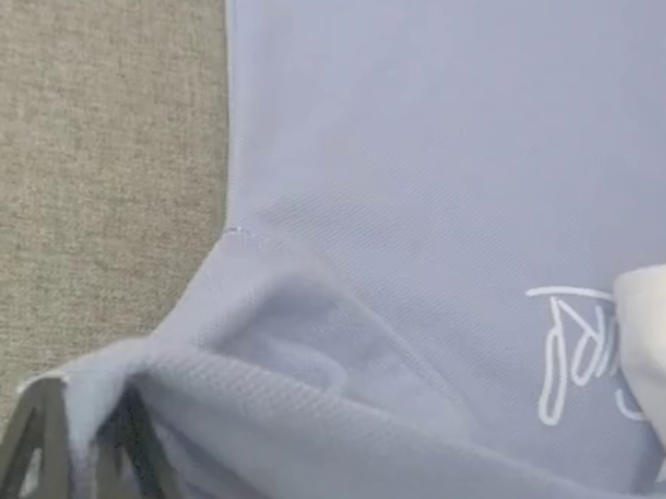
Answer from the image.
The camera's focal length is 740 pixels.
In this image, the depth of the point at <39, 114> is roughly 176 mm.
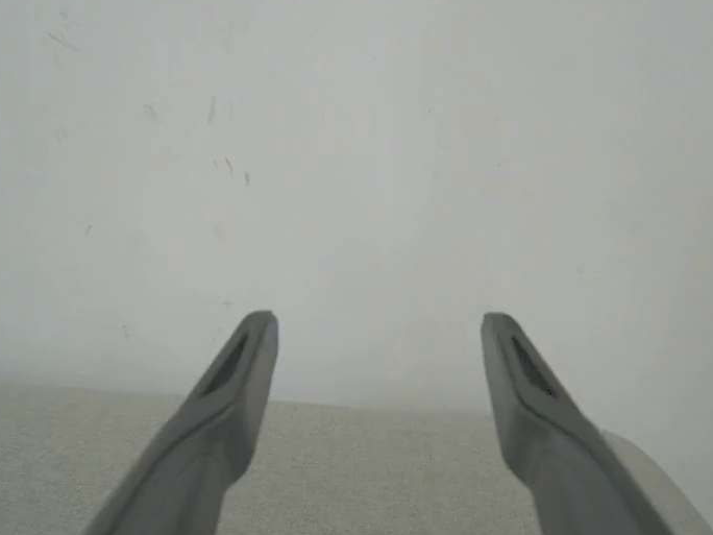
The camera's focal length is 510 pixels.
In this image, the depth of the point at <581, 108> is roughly 486 mm.
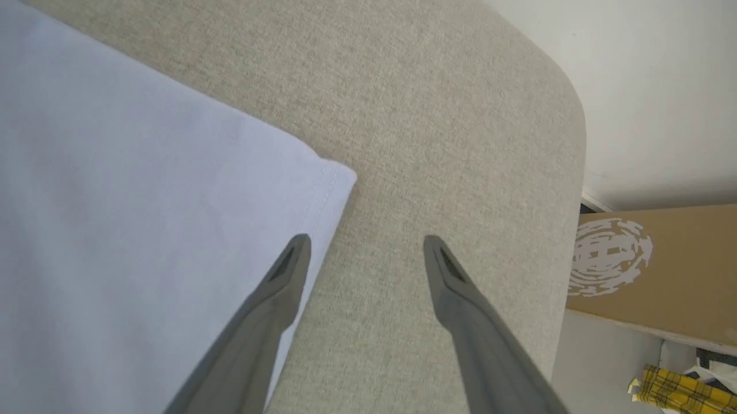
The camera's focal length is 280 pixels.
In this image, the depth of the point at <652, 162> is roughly 501 mm.
